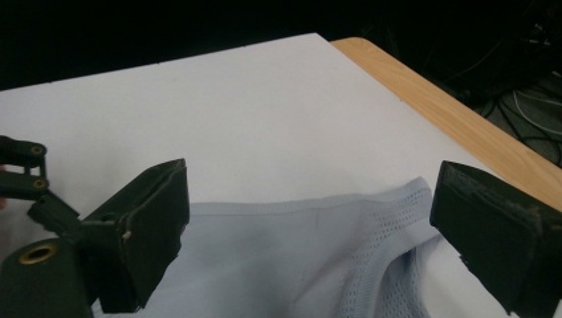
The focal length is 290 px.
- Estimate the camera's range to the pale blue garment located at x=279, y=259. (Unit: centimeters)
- 21 centimeters
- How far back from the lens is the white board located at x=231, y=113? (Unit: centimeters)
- 32 centimeters
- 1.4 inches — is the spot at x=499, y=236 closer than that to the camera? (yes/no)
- no
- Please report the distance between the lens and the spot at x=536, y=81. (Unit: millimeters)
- 1571 millimeters
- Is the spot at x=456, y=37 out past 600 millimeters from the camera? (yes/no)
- yes
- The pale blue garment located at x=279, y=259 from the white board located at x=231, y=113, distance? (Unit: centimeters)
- 18 centimeters
